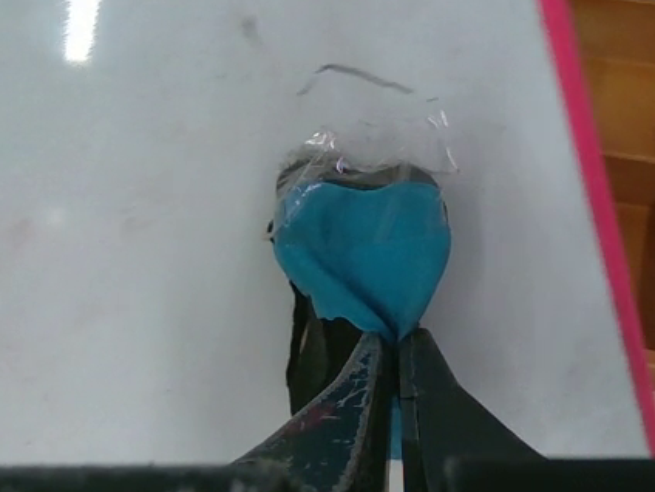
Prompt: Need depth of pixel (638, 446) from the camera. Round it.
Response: Around 14 centimeters

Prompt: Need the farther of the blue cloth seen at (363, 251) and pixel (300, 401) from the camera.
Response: Pixel (300, 401)

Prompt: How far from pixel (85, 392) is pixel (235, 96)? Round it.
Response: Around 8 centimeters

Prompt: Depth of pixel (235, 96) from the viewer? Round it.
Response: Around 13 centimeters

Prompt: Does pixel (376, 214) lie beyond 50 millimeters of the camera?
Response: Yes

